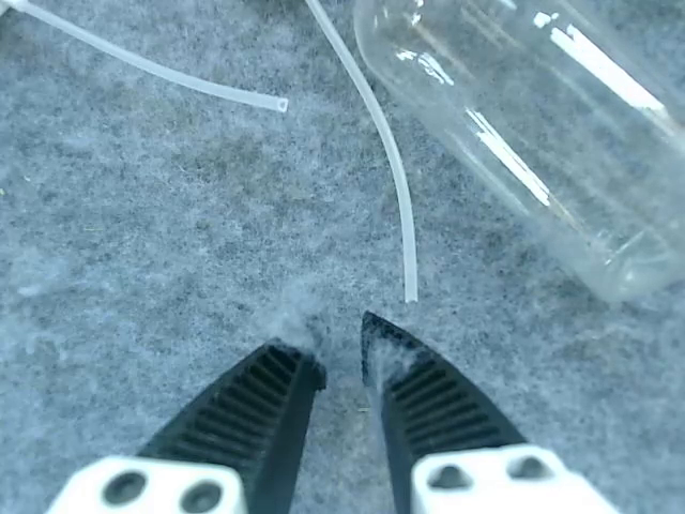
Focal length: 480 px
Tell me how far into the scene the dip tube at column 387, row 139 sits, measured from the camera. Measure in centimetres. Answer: 13.3
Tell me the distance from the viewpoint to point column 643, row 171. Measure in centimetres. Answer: 11.9
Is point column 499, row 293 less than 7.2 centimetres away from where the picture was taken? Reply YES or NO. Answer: NO
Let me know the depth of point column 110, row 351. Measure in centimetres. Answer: 13.5
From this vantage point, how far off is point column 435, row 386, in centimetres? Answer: 9.9
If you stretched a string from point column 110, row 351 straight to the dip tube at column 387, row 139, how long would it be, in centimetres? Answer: 9.7
